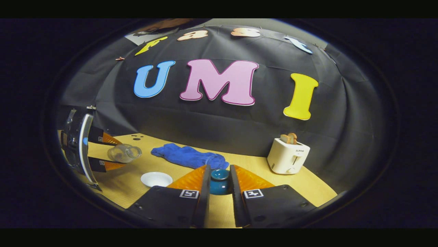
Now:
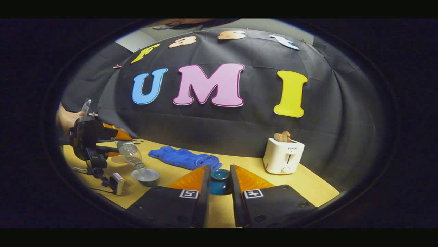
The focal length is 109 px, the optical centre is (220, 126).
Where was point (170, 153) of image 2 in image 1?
[175, 151]
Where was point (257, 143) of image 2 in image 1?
[263, 142]
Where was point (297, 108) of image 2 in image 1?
[305, 111]
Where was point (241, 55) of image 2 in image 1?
[255, 54]
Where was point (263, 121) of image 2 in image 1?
[272, 121]
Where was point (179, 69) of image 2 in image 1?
[188, 62]
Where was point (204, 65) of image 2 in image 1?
[216, 60]
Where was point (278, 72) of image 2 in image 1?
[292, 75]
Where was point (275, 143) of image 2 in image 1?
[283, 145]
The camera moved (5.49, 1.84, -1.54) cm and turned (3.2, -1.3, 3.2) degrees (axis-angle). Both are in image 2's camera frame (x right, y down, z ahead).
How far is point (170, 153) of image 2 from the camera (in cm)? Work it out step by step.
Match in image 1: (175, 151)
Lens distortion: too large to triangulate
Depth by eye ≈ 50.3 cm
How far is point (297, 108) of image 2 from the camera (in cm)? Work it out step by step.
Match in image 1: (305, 111)
Lens distortion: too large to triangulate
Depth by eye ≈ 45.6 cm
